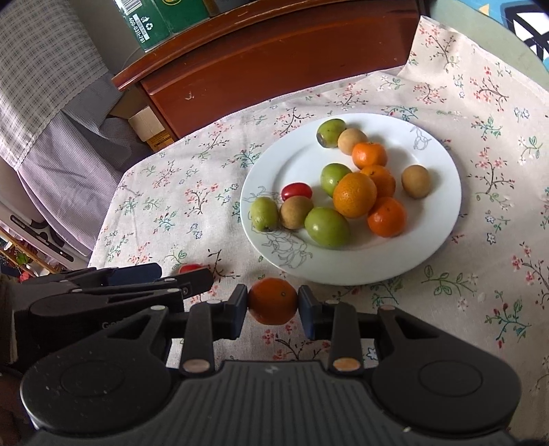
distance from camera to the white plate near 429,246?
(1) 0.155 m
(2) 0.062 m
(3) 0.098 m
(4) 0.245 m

1

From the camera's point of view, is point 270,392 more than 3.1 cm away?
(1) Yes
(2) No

1

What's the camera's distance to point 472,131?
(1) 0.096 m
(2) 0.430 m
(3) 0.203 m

3

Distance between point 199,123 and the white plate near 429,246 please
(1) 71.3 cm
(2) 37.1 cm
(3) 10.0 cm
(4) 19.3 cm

2

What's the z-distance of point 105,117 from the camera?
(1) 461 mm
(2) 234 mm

1

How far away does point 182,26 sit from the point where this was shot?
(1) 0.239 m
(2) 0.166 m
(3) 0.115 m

1

